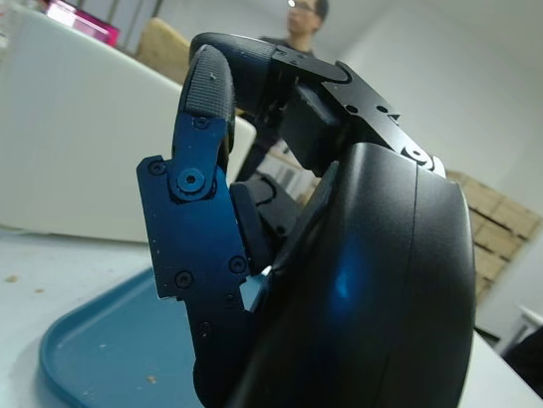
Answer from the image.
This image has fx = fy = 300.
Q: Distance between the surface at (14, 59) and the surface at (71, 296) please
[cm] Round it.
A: roughly 19 cm
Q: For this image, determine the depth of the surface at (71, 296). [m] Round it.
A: roughly 0.23 m
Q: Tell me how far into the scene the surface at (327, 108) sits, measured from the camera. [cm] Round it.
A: roughly 10 cm
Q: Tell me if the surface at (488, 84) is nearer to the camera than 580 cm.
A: yes
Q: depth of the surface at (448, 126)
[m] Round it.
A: roughly 3.35 m
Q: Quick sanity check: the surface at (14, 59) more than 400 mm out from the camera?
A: no
